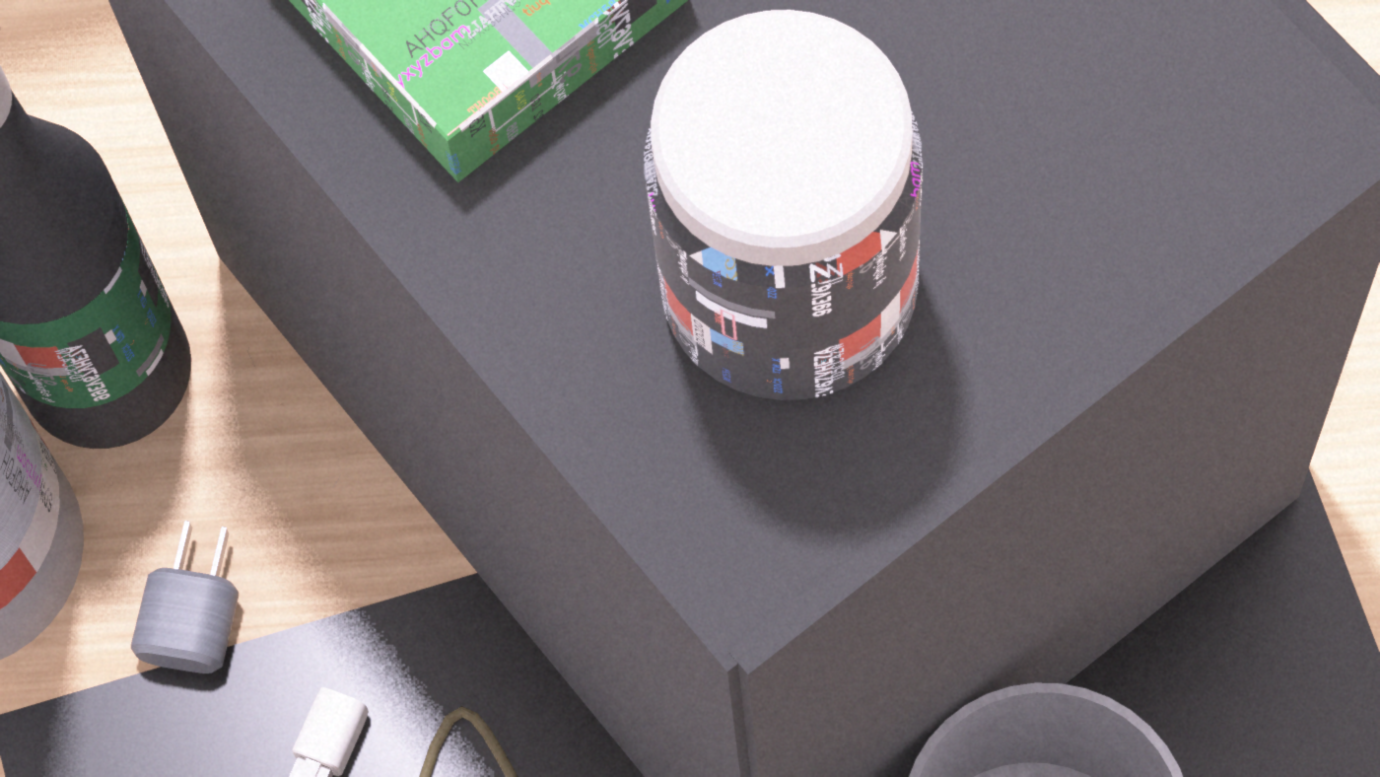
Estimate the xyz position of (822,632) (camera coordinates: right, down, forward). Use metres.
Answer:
(0.034, 0.062, 0.923)

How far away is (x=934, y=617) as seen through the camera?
99.3cm

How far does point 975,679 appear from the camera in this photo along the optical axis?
3.581 feet

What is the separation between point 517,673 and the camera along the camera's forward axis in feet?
3.938

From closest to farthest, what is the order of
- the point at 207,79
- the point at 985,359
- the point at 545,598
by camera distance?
1. the point at 985,359
2. the point at 207,79
3. the point at 545,598

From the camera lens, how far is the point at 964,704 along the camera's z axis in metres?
1.109

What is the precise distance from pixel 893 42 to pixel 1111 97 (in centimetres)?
6.0

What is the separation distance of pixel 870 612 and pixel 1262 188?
15.1 centimetres

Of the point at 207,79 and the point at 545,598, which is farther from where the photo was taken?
the point at 545,598

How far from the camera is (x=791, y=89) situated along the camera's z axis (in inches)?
33.50

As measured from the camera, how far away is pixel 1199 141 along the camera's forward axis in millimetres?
952

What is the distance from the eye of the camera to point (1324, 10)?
1.274 m

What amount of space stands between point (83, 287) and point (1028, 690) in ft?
1.039

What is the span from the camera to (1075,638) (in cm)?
114.4

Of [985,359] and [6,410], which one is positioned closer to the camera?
[985,359]

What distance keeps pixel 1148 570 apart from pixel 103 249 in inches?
13.45

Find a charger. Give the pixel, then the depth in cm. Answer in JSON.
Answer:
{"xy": [186, 613], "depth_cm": 119.2}

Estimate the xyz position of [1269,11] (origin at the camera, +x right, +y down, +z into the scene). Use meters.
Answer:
(0.155, -0.101, 0.965)
